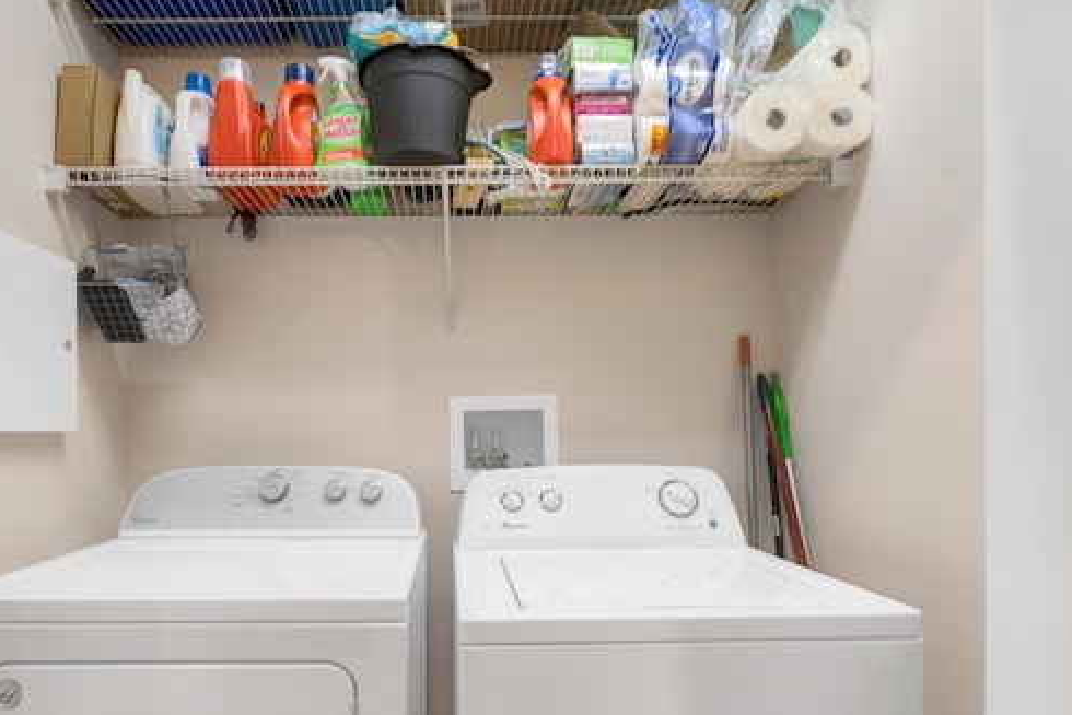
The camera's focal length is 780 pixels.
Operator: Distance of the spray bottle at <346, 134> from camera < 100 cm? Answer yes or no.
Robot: No
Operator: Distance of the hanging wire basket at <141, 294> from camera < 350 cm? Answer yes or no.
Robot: Yes
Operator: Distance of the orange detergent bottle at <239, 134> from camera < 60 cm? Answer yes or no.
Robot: No
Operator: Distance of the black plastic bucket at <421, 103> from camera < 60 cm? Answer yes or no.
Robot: No
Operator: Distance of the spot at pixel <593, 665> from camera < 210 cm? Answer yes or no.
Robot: Yes
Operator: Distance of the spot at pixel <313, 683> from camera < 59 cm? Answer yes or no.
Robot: No
